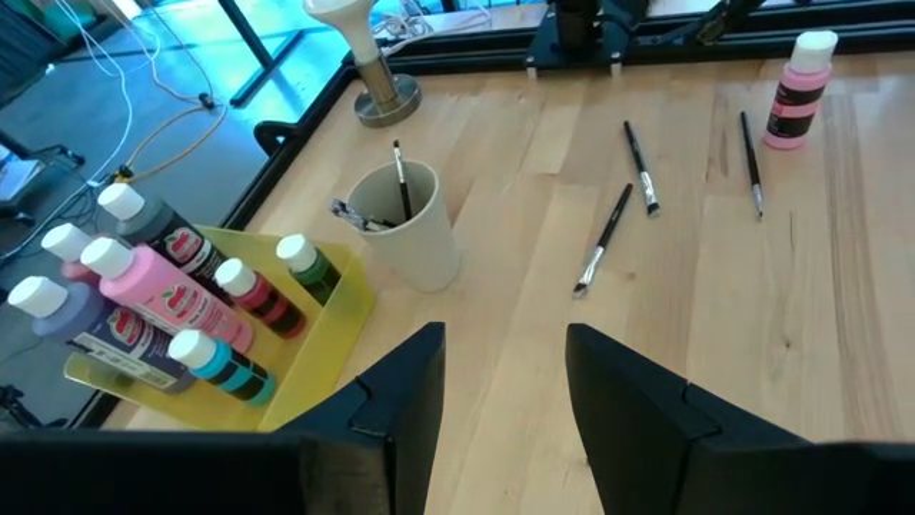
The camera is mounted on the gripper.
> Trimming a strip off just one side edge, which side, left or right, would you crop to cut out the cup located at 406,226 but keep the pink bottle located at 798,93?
left
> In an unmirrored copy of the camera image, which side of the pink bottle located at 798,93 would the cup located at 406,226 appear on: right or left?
left
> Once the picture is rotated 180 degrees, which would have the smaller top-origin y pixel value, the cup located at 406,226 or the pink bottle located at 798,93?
the cup
